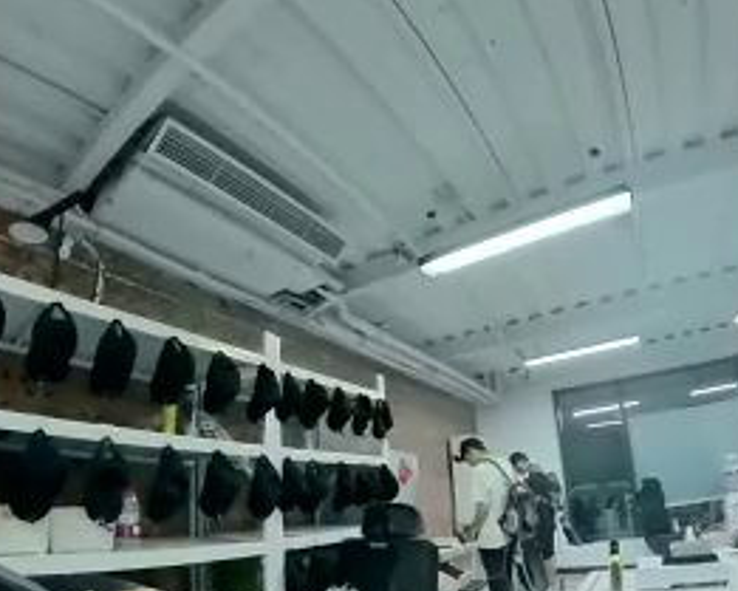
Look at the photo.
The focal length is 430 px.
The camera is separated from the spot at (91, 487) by 40.1 inches.
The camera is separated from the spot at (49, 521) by 37.9 inches.
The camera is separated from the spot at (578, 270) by 130.7 inches.
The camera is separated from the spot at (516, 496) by 105.9 inches.
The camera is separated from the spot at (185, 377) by 56.2 inches.
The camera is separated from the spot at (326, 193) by 97.2 inches.
